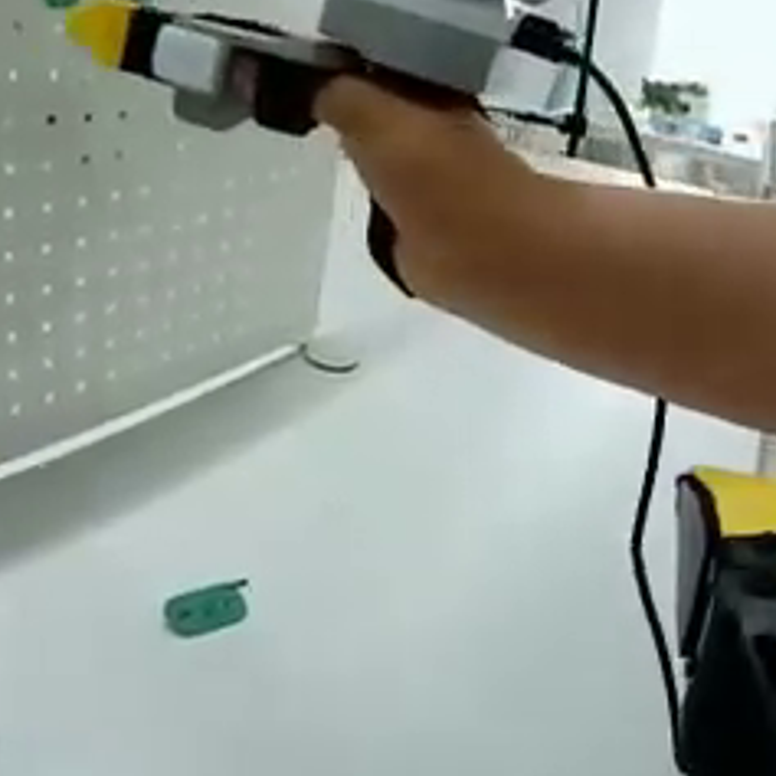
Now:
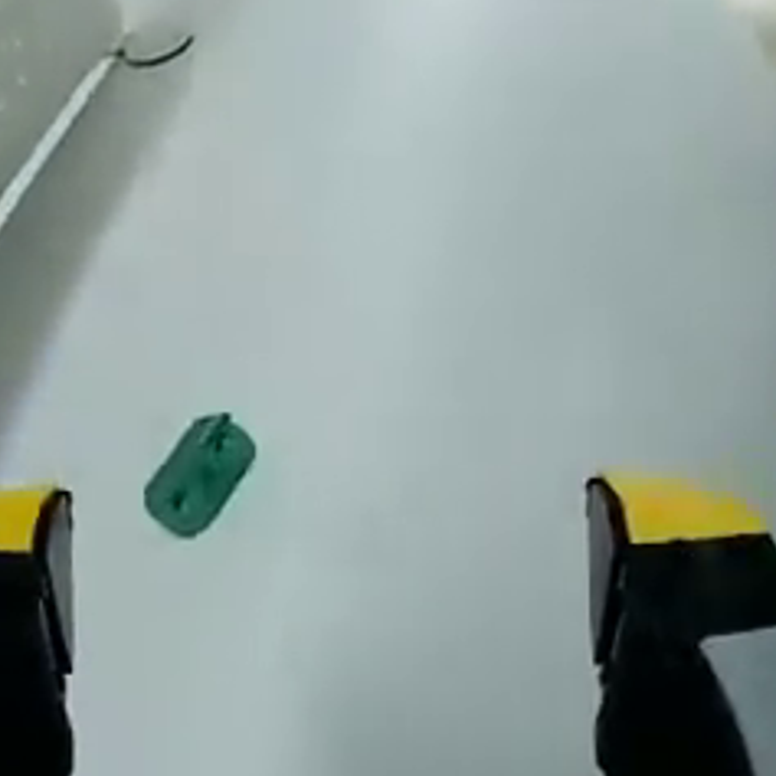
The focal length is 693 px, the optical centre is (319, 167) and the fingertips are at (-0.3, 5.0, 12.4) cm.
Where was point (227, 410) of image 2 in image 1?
[246, 581]
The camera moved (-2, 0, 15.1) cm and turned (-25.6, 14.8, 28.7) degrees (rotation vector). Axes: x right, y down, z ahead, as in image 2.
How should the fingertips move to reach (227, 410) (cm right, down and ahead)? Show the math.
Same point in image 1: (246, 581)
Lens distortion: too large to triangulate
Depth by eye ≈ 24.2 cm
Right of the camera ≈ -3.4 cm
Down from the camera ≈ 8.9 cm
Offset = (right, down, depth) - fingertips = (-3.4, 8.9, 24.2) - (-0.3, 5.0, 12.4) = (-3.1, 3.9, 11.8) cm
Between the fingers? no
